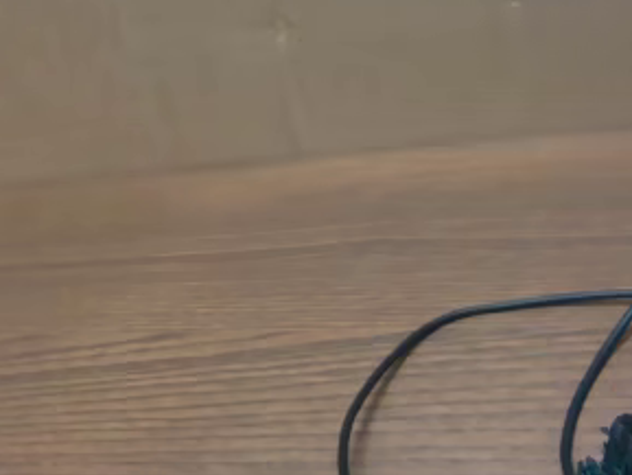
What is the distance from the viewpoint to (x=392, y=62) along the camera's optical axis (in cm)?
60.4

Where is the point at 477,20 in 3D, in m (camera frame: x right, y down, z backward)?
(0.131, -0.176, -0.576)

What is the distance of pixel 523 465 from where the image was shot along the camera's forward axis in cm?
32.1

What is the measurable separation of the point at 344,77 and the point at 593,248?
10.40 inches

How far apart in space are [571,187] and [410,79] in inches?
6.52

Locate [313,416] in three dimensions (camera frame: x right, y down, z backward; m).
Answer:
(-0.002, 0.090, -0.367)

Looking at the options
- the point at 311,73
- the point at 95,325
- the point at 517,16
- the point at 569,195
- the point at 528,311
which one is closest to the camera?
the point at 528,311

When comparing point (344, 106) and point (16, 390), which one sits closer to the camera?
point (16, 390)

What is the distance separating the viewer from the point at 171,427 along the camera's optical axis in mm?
374

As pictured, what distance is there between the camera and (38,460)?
0.369 meters

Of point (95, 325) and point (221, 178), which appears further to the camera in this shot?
point (221, 178)

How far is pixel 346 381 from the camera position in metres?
0.386

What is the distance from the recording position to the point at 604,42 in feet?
1.866

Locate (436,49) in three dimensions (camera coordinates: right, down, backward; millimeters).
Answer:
(100, -158, -592)

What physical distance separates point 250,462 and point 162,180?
1.260 feet

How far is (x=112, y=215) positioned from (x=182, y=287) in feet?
0.533

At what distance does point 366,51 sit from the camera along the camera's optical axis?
1.978ft

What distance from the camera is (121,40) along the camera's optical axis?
2.083 ft

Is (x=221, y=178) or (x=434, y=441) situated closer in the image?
(x=434, y=441)

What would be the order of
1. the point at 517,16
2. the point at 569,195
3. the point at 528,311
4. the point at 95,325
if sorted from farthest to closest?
the point at 517,16 → the point at 569,195 → the point at 95,325 → the point at 528,311

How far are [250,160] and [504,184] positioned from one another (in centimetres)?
24.2

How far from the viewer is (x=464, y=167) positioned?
583 millimetres

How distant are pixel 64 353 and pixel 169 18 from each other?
1.048 ft
